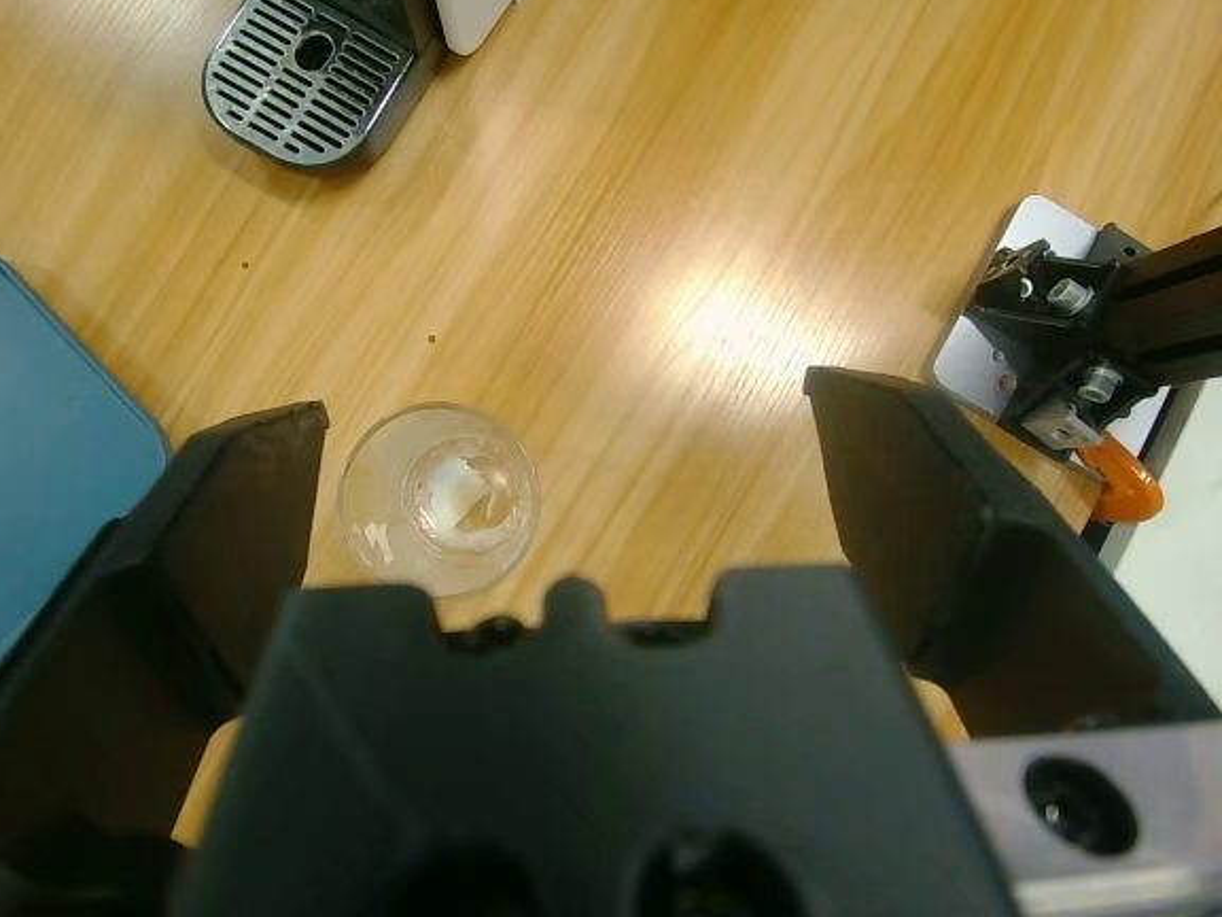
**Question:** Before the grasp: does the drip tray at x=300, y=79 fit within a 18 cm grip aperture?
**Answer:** yes

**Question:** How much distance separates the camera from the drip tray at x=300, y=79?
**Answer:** 29.2 cm

